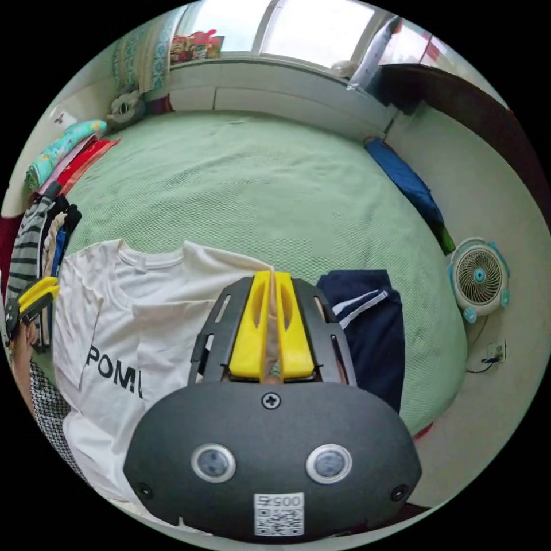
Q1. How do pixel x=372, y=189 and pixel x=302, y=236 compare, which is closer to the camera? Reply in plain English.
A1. Of pixel x=372, y=189 and pixel x=302, y=236, the camera is closer to pixel x=302, y=236.

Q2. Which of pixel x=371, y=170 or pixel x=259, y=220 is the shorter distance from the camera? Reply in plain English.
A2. Out of pixel x=371, y=170 and pixel x=259, y=220, closest to the camera is pixel x=259, y=220.

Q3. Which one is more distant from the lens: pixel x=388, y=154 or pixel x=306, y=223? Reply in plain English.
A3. Between pixel x=388, y=154 and pixel x=306, y=223, the more distant from the lens is pixel x=388, y=154.

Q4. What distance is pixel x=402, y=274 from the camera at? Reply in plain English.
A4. The distance from the camera to pixel x=402, y=274 is 13.7 inches.

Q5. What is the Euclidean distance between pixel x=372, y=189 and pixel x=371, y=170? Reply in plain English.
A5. As the crow flies, pixel x=372, y=189 to pixel x=371, y=170 is 9.6 inches.

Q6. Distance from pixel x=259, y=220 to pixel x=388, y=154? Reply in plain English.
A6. Taking depth into account, pixel x=388, y=154 and pixel x=259, y=220 are 41.4 inches apart.

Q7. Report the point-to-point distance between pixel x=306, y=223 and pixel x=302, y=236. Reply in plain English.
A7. The distance of pixel x=306, y=223 from pixel x=302, y=236 is about 1.7 inches.

